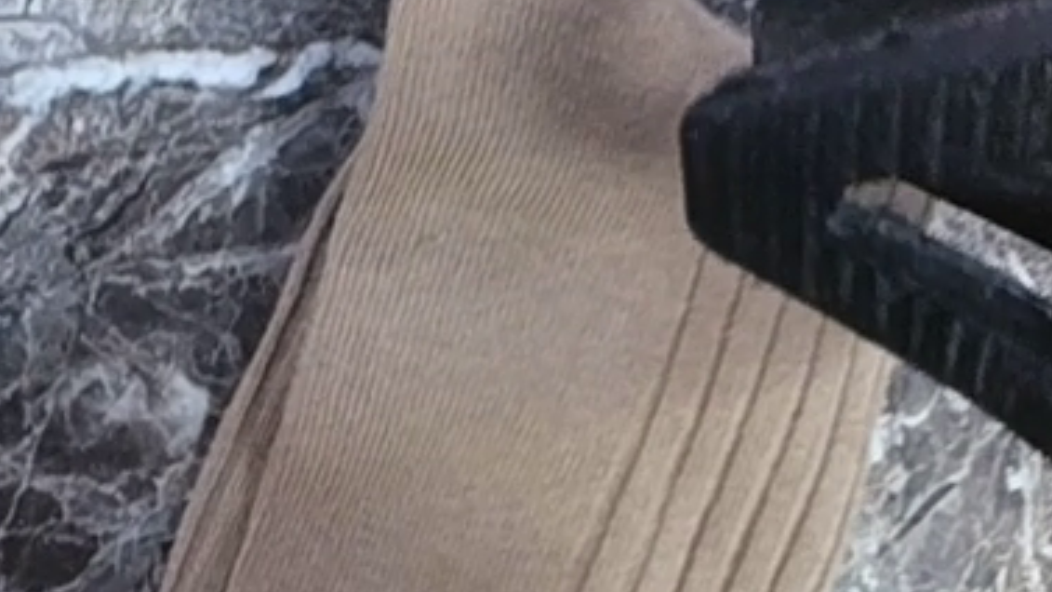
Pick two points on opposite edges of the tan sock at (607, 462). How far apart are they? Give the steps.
Physical span ~ 8.2 cm
Edge pixels: (261, 353), (841, 536)
Span in pixels = sqrt((841 - 261)**2 + (536 - 353)**2) = 608 px
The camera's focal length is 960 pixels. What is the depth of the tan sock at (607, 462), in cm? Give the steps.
Depth = focal length * physical span / span in pixels = 960 * 8.2 / 608 = 12.9 cm
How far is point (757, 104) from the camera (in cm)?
7.9
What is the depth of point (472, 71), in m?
0.11
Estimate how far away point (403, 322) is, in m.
0.11
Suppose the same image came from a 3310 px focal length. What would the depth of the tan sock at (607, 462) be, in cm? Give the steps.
Depth = focal length * physical span / span in pixels = 3310 * 8.2 / 608 = 44.6 cm
